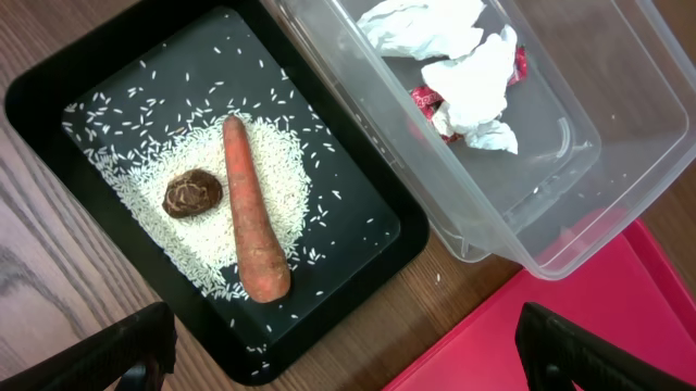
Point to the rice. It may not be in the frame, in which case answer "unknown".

x=283, y=174

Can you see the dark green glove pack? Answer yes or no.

No.

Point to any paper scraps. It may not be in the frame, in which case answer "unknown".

x=468, y=76

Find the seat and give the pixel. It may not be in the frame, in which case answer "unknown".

unknown

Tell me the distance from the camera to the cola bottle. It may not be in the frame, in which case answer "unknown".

unknown

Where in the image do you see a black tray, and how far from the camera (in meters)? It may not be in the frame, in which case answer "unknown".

x=65, y=98, 0.26 metres

